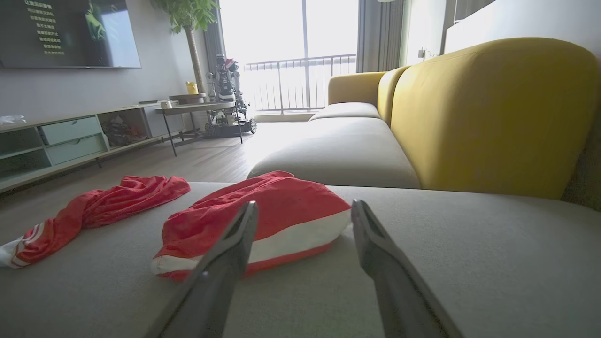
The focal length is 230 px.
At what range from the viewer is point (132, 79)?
103.45 inches

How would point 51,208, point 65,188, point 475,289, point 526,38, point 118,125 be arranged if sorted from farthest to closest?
point 118,125, point 65,188, point 51,208, point 526,38, point 475,289

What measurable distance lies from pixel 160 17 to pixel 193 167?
8.045ft

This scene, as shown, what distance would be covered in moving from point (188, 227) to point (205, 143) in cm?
281.0

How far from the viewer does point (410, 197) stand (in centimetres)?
46.1

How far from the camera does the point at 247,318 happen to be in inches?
9.77

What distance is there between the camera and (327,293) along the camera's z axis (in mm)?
265

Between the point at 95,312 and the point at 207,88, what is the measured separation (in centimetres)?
397.3

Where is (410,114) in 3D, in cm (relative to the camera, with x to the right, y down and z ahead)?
(44.7, -30.1, 94.6)

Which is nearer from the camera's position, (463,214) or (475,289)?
(475,289)

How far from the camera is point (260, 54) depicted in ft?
13.060

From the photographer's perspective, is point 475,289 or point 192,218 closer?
point 475,289

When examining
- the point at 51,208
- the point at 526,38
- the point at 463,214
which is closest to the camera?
the point at 463,214

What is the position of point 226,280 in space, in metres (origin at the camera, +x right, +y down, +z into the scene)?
(-0.025, 0.031, 0.077)

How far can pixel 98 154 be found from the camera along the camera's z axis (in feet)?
6.479

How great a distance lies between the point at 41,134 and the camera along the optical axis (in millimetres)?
1568

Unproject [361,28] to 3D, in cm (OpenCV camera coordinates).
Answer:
(87.1, -231.3, 331.0)

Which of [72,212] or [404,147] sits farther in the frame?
[404,147]

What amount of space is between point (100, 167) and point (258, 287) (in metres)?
2.678

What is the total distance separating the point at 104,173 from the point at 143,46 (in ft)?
5.763

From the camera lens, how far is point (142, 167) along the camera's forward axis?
2.112 meters

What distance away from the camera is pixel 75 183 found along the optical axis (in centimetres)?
181.8

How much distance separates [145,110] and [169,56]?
1.255m
